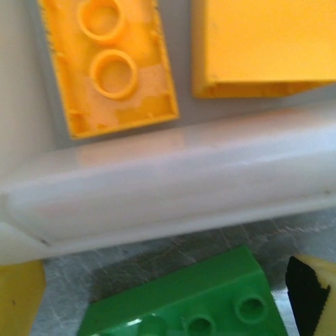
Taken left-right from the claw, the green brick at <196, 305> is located 0.011 m to the right.
